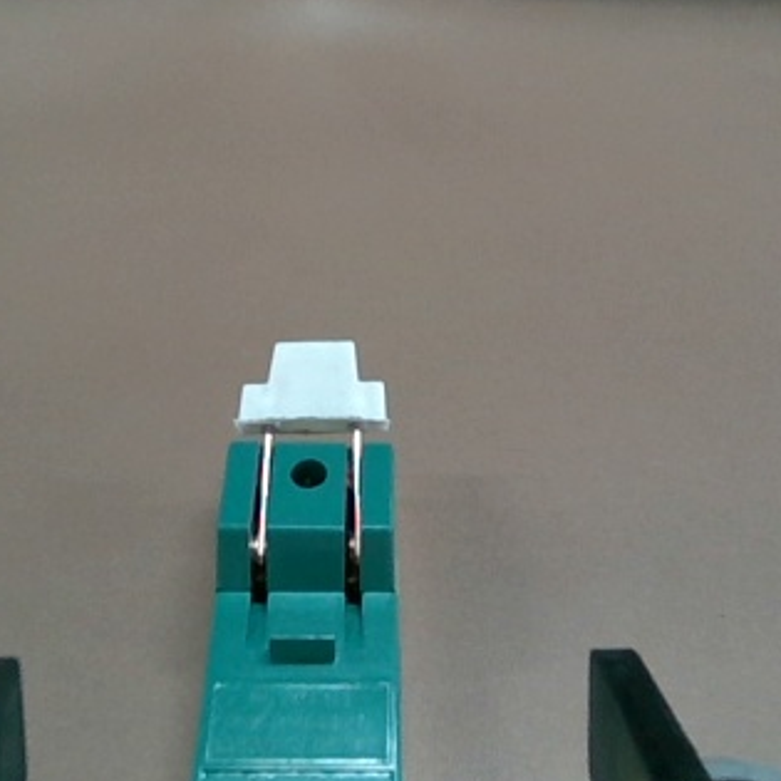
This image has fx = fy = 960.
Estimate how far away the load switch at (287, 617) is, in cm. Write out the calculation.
Actual size ≈ 4.2 cm
Opposite edges: (214, 617), (400, 617)
Apparent size = 400 - 214 = 186 px
Depth = focal length · actual size / apparent size = 960 · 4.2 / 186 = 21.7 cm
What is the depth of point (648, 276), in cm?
36.1
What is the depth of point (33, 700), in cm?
23.3
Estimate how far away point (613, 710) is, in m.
0.131
